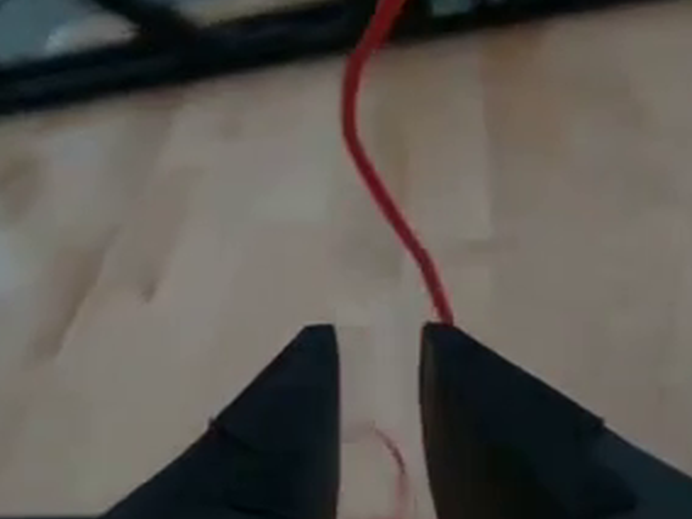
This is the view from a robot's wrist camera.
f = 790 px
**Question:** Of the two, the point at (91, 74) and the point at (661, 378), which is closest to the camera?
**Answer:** The point at (661, 378), it seems.

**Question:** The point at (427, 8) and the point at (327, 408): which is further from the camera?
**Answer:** The point at (427, 8) is further.

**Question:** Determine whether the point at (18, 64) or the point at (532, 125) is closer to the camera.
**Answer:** Closer: the point at (532, 125)

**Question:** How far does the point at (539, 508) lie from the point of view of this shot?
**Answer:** I'd say 6.3 cm.

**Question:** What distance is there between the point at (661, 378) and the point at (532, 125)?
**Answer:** Best guess: 18.7 cm.

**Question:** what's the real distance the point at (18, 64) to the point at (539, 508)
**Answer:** It comes to 68.8 cm.

